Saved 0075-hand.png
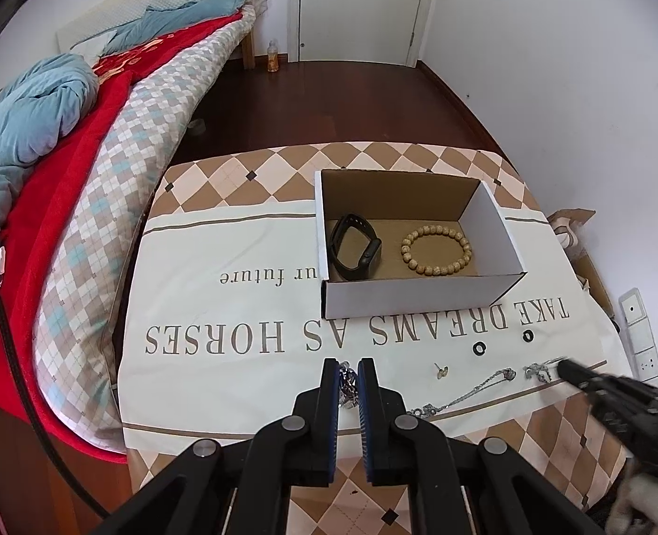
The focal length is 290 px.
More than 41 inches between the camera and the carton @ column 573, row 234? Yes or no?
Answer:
no
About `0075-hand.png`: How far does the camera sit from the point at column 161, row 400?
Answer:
about 8.4 inches
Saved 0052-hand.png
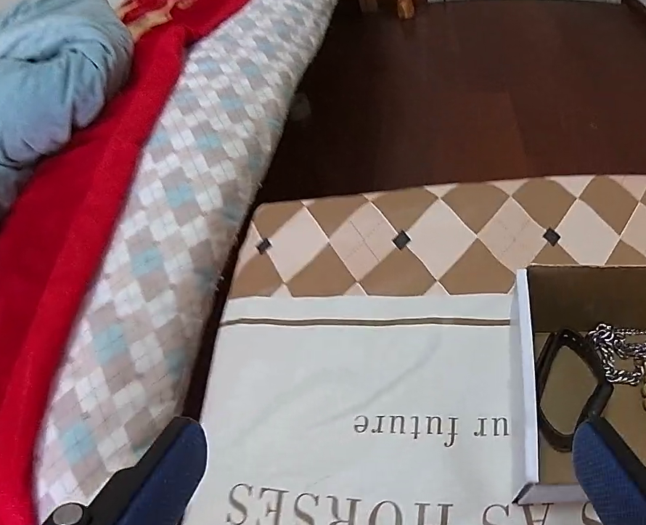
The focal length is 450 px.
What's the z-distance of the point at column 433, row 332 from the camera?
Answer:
about 11.7 inches
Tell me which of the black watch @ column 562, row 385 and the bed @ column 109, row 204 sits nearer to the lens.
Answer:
the black watch
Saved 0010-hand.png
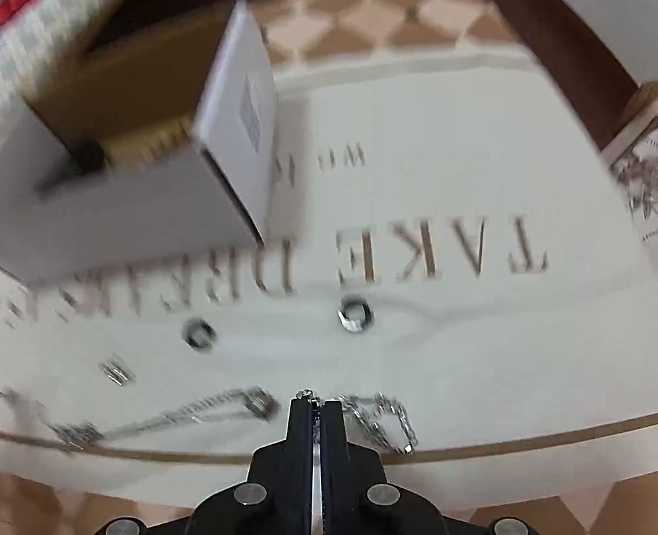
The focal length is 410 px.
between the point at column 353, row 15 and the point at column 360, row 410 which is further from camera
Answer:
the point at column 353, row 15
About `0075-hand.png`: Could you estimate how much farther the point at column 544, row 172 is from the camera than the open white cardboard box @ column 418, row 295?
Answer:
about 23.9 inches
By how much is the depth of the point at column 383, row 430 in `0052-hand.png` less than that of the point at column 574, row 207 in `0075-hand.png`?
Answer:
17.6 inches
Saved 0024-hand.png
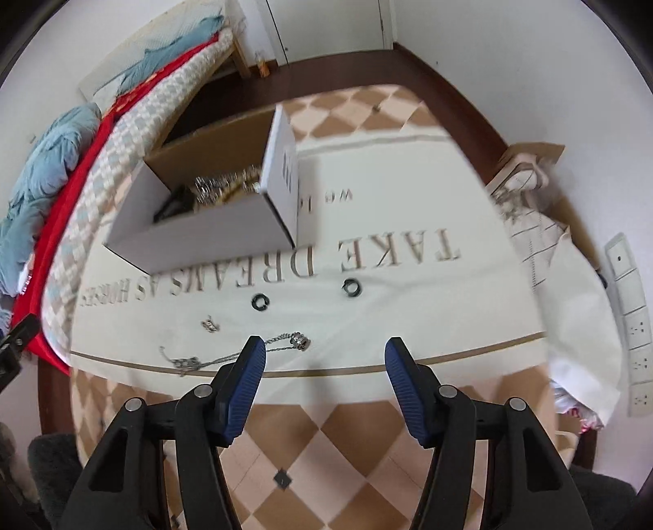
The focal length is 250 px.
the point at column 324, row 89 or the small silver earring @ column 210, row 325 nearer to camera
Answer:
the small silver earring @ column 210, row 325
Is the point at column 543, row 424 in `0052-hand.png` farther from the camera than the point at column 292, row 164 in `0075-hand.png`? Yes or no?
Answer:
no
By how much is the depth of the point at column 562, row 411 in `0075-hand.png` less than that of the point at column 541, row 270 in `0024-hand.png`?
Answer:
6.8 inches
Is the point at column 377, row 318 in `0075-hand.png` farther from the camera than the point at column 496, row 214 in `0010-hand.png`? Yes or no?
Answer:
yes
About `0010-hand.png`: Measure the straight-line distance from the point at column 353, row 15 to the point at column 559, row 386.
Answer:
about 11.8 inches
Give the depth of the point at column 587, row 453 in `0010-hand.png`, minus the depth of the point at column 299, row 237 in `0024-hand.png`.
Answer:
-3.3 inches
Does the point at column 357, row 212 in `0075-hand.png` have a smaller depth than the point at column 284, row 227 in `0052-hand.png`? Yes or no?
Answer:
yes
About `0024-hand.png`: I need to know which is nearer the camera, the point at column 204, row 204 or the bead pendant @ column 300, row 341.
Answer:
the bead pendant @ column 300, row 341
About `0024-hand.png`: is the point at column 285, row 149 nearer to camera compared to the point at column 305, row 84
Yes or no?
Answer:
yes
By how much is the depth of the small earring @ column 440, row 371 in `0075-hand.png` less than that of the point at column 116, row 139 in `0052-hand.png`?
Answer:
10.3 inches
